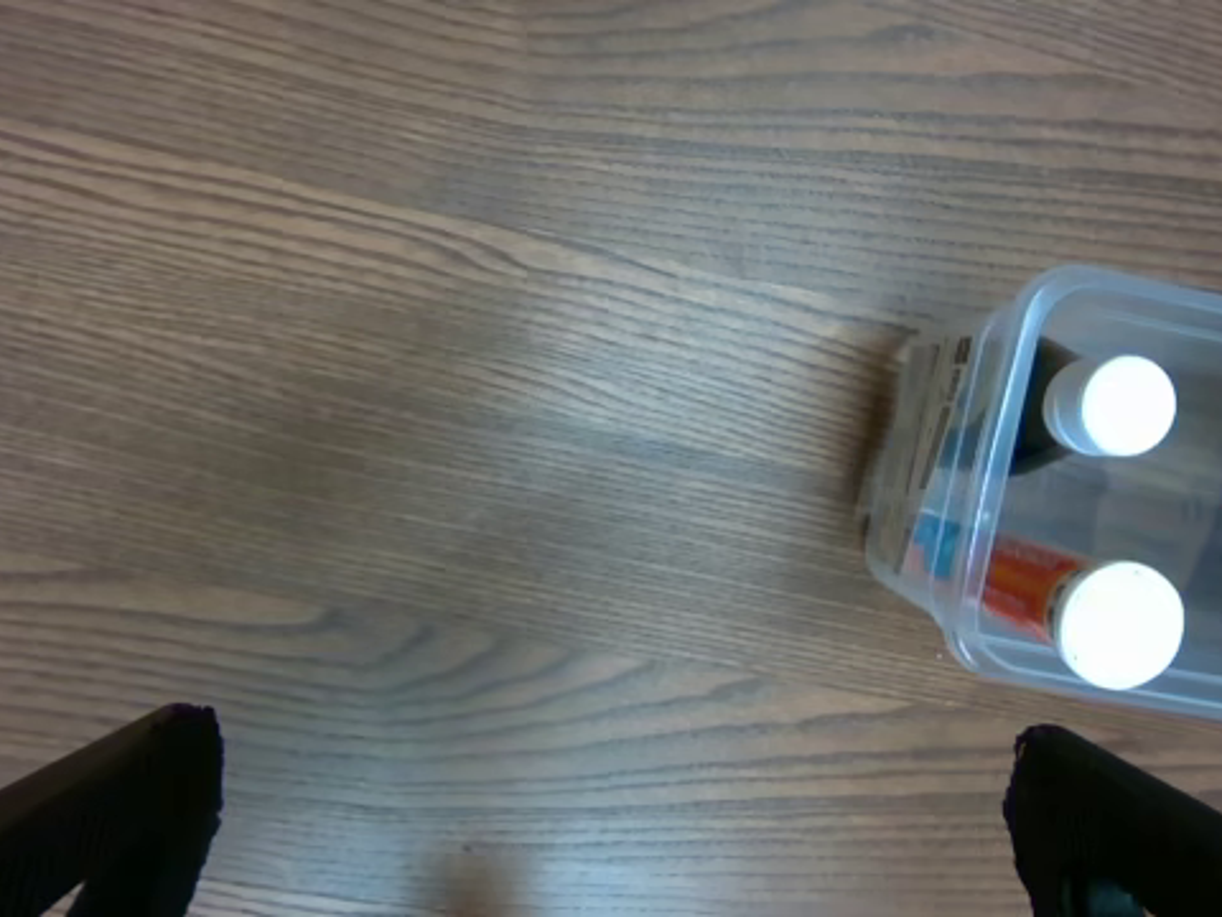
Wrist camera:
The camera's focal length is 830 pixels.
> The white round cap at pixel (1121, 610): how wide, in cm? A rough figure will do.
4 centimeters.
> Estimate how far from the lens the white round cap at pixel (1121, 610) is. Report lengths in cm. A rough figure will do.
22 centimeters.
